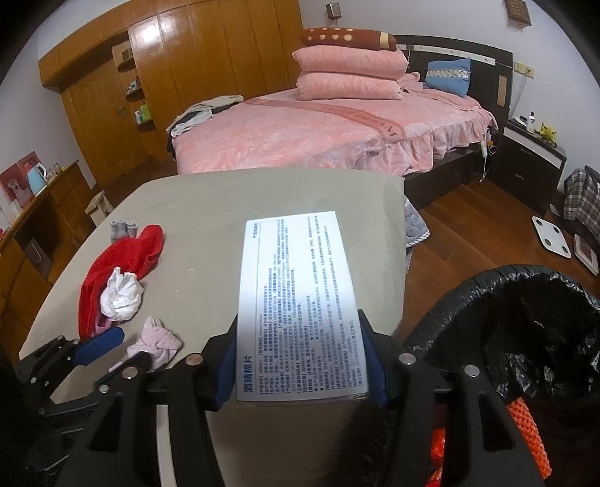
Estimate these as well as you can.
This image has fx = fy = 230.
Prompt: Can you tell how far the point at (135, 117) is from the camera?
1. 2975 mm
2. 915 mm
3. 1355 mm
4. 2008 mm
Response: 4.

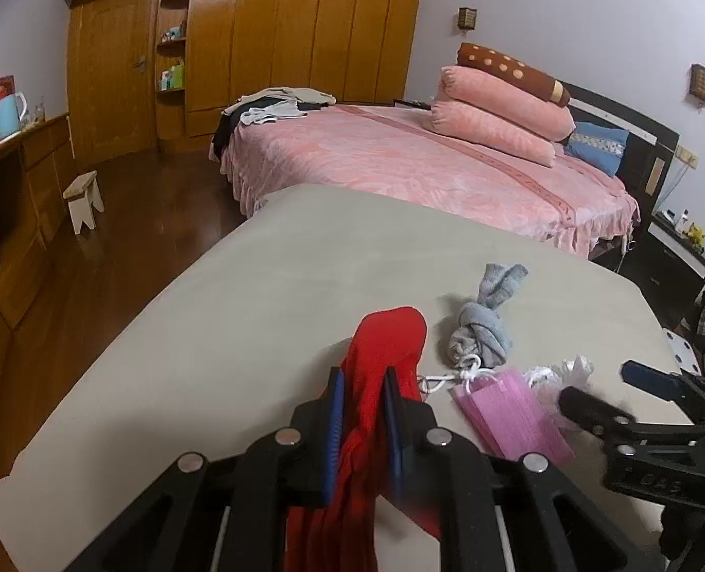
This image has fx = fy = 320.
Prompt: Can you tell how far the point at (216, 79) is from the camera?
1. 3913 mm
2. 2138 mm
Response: 2.

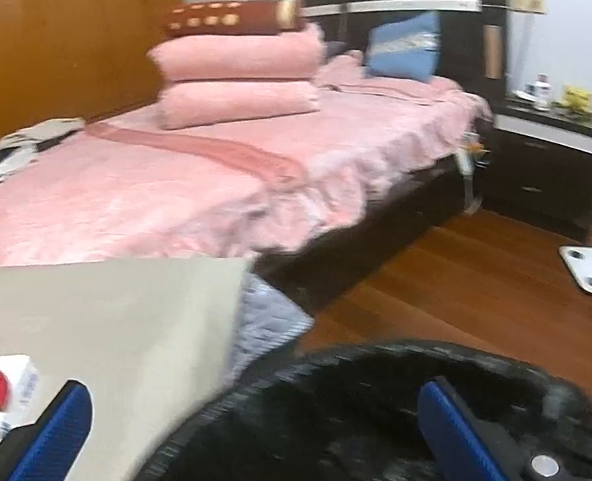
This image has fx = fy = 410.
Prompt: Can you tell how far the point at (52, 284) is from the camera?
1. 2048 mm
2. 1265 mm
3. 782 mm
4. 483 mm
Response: 4.

